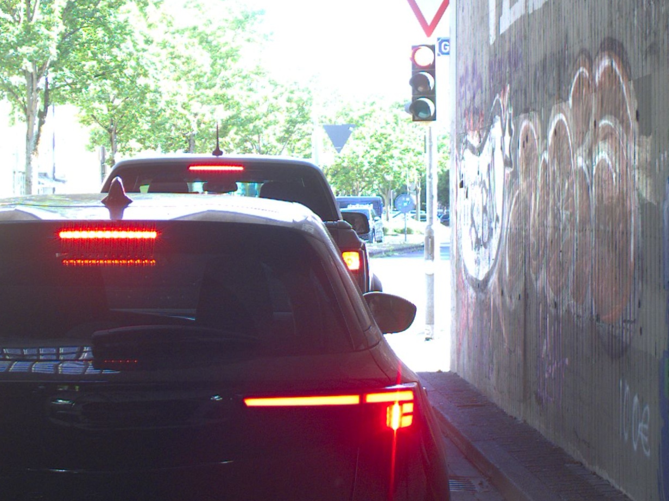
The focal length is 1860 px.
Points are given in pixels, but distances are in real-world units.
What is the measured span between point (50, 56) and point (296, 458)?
49.8 metres

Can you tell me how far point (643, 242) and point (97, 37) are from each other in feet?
166

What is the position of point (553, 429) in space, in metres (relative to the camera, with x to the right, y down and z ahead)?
(1.35, 1.10, 11.52)

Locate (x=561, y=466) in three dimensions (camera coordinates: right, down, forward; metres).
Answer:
(1.25, 1.18, 10.29)

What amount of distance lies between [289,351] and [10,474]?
0.74 meters

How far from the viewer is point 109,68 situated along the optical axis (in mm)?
60754

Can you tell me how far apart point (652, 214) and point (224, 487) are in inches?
187

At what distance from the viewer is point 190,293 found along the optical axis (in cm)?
474

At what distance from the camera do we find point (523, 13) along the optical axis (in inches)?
501

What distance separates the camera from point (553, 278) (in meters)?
11.5

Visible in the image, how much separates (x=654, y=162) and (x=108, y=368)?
15.3ft

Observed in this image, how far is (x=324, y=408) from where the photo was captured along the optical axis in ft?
14.2

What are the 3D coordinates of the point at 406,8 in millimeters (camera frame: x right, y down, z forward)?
(774, -2560, 19825)

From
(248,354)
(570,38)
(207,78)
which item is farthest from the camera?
(207,78)

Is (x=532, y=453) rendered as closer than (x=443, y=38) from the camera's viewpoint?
Yes

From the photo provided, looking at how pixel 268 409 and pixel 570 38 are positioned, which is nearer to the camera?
pixel 268 409

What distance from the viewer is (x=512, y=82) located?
13295 mm

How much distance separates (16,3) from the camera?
60146 mm

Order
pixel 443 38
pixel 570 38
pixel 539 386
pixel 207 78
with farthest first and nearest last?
pixel 207 78 → pixel 443 38 → pixel 539 386 → pixel 570 38

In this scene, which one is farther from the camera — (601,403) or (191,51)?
(191,51)

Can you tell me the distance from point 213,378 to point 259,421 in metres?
0.15

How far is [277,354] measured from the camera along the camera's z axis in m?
4.56

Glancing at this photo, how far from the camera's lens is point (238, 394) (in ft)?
14.2
